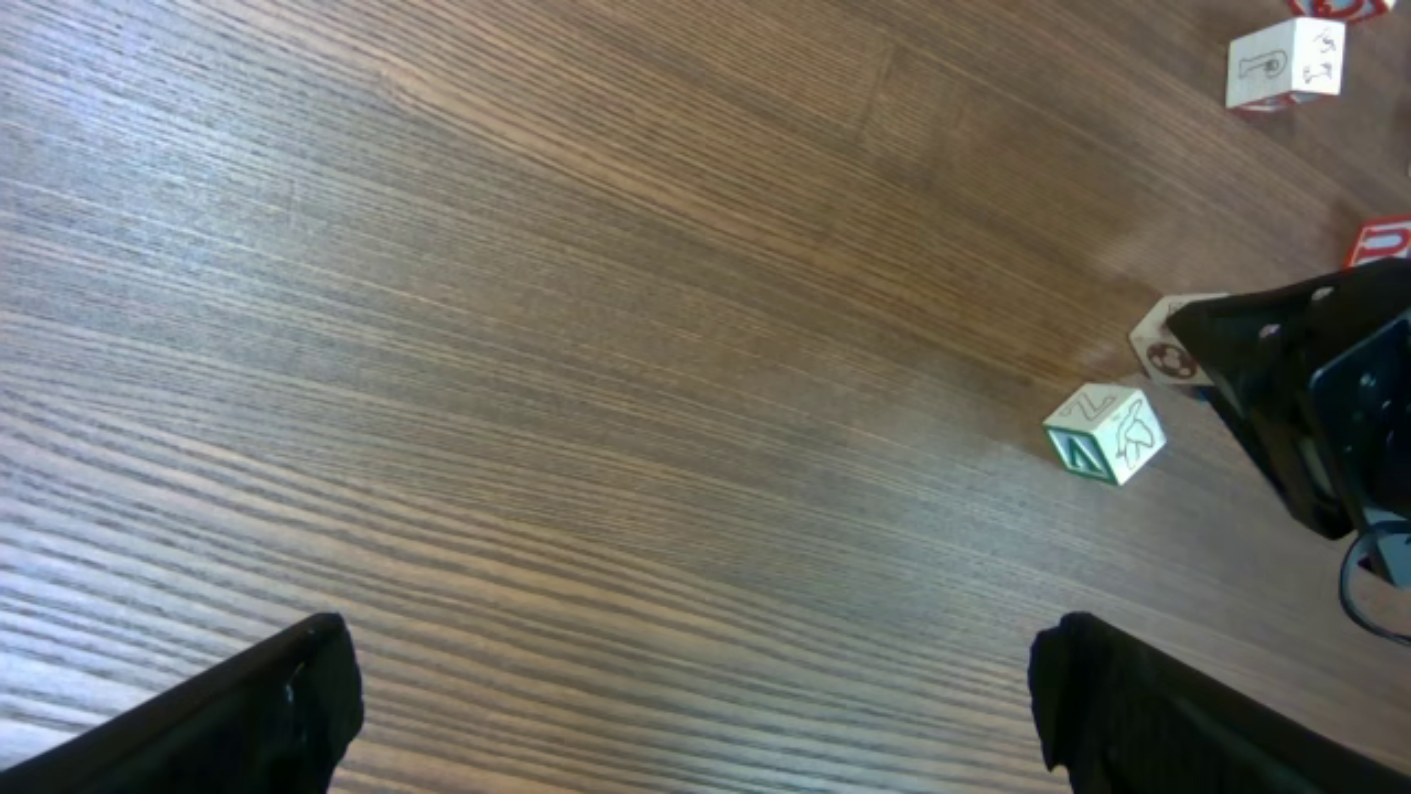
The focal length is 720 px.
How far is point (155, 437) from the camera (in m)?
0.218
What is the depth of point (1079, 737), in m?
0.092
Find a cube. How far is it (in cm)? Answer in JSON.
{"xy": [1105, 428], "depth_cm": 28.9}
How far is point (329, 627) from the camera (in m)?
0.090
